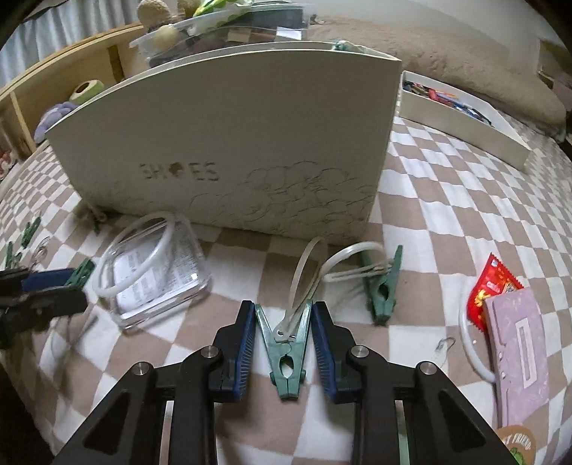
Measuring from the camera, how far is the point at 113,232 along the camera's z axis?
16.9 cm

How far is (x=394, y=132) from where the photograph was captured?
27.2 cm

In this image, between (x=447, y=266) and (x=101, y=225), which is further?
(x=101, y=225)

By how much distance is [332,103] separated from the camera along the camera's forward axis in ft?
0.275

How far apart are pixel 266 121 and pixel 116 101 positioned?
0.097m

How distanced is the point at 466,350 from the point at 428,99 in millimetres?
357

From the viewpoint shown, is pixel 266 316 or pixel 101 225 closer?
pixel 266 316

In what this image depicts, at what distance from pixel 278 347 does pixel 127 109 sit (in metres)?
0.158

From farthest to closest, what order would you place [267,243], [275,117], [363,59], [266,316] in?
1. [267,243]
2. [266,316]
3. [275,117]
4. [363,59]

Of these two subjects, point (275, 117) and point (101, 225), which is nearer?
point (275, 117)

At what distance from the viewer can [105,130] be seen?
11.1 cm

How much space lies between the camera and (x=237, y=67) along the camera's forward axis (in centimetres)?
7.8

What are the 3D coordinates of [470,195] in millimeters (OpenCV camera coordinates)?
(194, -43, 184)

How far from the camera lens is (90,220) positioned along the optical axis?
182mm

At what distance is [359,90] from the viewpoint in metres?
0.076

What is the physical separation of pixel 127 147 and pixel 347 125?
0.445 ft

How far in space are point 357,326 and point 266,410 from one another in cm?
6.4

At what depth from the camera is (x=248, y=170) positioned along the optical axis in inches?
4.72

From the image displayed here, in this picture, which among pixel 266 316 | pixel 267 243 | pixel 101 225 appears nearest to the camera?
pixel 266 316

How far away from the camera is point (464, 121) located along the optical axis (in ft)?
0.858

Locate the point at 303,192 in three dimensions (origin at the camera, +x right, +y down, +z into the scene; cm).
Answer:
(0.9, -2.1, 12.4)

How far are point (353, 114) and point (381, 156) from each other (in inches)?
0.94

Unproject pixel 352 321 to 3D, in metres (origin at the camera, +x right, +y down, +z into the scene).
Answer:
(0.036, 0.047, 0.114)
